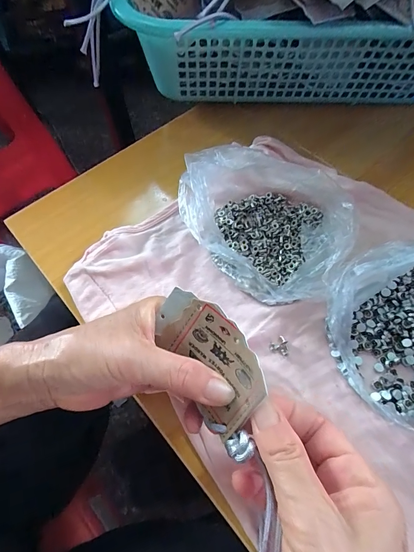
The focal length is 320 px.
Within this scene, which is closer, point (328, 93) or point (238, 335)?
point (238, 335)

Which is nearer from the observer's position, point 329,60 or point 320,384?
point 320,384

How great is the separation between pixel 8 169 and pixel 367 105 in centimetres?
74.0

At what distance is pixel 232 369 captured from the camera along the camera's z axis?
0.618 ft

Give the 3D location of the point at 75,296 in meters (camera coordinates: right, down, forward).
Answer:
(-0.113, 0.017, 0.274)

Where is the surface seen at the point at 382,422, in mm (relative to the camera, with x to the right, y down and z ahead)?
(122, 102, 223)

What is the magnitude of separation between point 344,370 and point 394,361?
39 mm

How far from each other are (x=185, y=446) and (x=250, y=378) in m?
0.088

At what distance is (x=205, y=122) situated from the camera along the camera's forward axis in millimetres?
388

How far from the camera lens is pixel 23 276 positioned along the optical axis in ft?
1.735

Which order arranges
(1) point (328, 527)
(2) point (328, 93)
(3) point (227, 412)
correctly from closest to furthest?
(1) point (328, 527) < (3) point (227, 412) < (2) point (328, 93)

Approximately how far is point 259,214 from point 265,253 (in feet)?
0.149

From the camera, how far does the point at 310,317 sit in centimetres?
26.1

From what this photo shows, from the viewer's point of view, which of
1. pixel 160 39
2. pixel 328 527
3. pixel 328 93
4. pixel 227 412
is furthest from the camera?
pixel 328 93

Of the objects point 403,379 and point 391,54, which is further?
point 391,54

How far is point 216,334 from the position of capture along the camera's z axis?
194 mm

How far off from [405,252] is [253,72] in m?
0.242

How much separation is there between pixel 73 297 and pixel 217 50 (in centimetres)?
27.0

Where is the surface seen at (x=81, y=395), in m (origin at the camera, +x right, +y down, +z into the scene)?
(-0.077, 0.074, 0.196)

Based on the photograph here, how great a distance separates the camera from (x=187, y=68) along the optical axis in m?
0.328

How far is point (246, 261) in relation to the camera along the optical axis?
0.281 m

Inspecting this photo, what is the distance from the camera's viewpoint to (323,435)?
0.562 feet

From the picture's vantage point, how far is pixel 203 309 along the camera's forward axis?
0.196 meters
